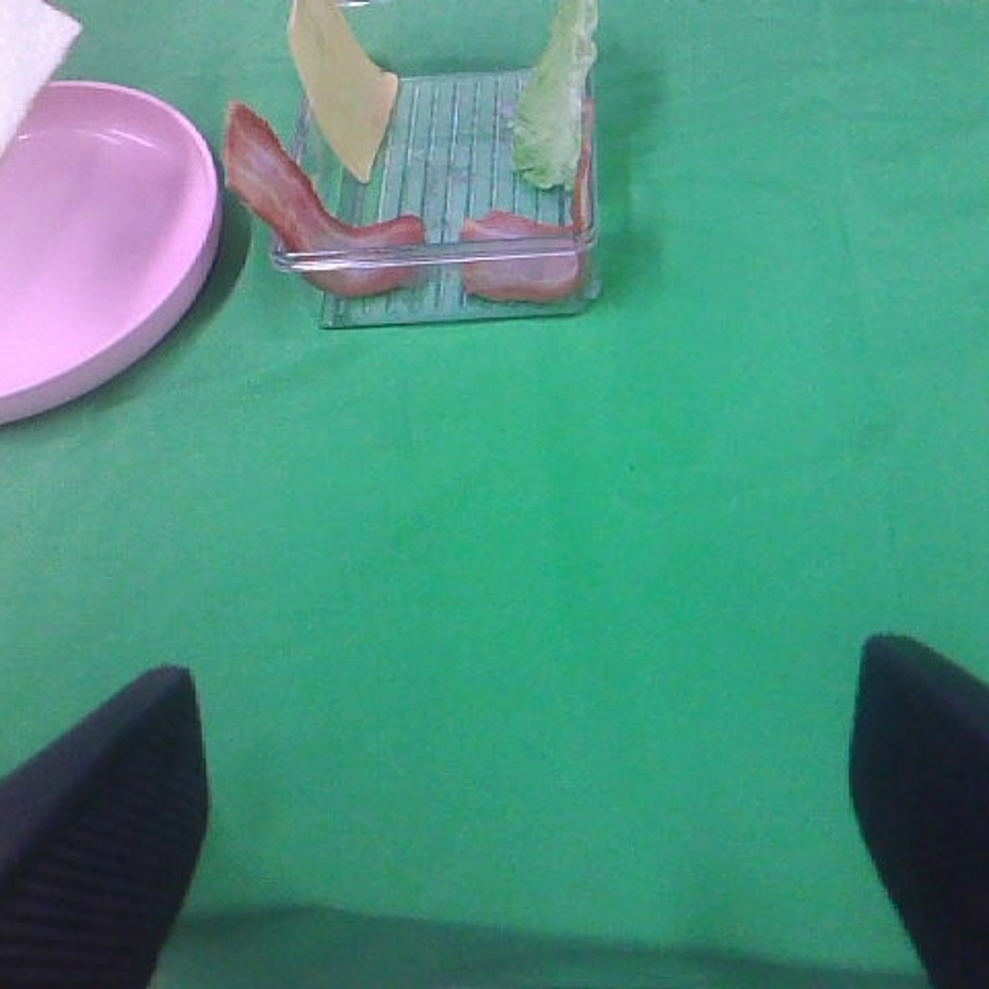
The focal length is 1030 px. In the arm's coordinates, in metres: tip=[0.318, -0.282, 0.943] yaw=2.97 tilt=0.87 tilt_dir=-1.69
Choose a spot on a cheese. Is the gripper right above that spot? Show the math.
Cheese: at (340, 85)
Going straight down, the gripper lands at: (528, 911)
Error right in the image: about -0.085 m
Error up in the image: about 0.359 m
Image right, in the arm's axes = (cos(yaw), sin(yaw)) = (cos(2.97), sin(2.97)) = (-0.985, 0.171)
Image up, in the arm's axes = (-sin(yaw), cos(yaw)) = (-0.171, -0.985)
Move = error right * image right + error up * image up = -0.085 * (-0.985, 0.171) + 0.359 * (-0.171, -0.985) = (0.022, -0.368) m
Goal = tip + move = (0.318, -0.282) + (0.022, -0.368) = (0.340, -0.650) m
Distance to move = sqrt(0.022^2 + (-0.368)^2) = 0.369 m
Lined up (within 0.02 m)? 0.369 >= 0.02, so no
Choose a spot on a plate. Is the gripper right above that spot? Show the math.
Plate: at (38, 270)
Going straight down, the gripper lands at: (528, 911)
Error right in the image: about -0.222 m
Error up in the image: about 0.275 m
Image right, in the arm's axes = (cos(yaw), sin(yaw)) = (cos(2.97), sin(2.97)) = (-0.985, 0.171)
Image up, in the arm's axes = (-sin(yaw), cos(yaw)) = (-0.171, -0.985)
Move = error right * image right + error up * image up = -0.222 * (-0.985, 0.171) + 0.275 * (-0.171, -0.985) = (0.172, -0.309) m
Goal = tip + move = (0.318, -0.282) + (0.172, -0.309) = (0.490, -0.591) m
Distance to move = sqrt(0.172^2 + (-0.309)^2) = 0.354 m
Lined up (within 0.02 m)? 0.354 >= 0.02, so no
